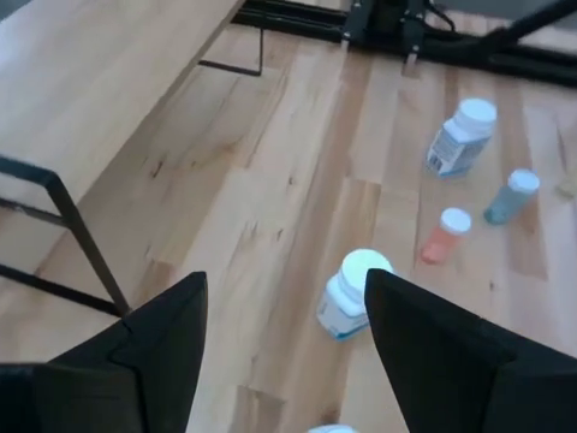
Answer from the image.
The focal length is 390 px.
Does the small bottle located at (523, 185) have a width larger than 0.7 in?
Yep
